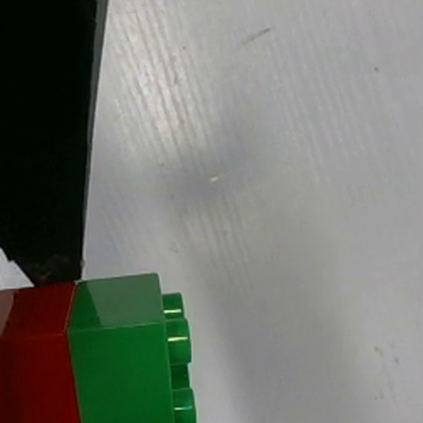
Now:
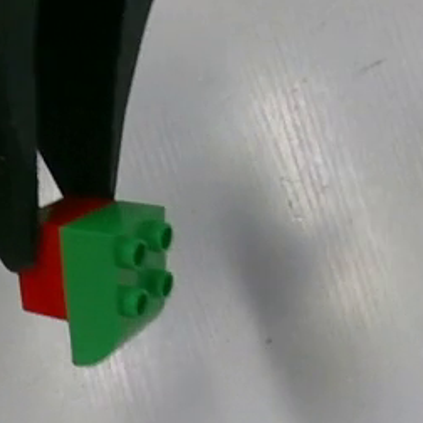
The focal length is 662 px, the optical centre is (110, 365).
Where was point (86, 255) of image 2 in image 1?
moved
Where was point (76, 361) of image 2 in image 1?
moved
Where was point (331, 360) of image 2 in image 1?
[221, 373]
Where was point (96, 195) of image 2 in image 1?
moved
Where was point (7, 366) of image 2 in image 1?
out of view
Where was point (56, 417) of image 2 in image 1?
out of view
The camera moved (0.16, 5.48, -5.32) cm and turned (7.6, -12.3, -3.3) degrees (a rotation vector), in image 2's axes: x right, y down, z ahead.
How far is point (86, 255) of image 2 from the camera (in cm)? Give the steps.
Same point in image 1: it moved, so can't triangulate
Depth ≈ 19.4 cm
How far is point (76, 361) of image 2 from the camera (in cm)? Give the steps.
Same point in image 1: it moved, so can't triangulate
Depth ≈ 20.7 cm
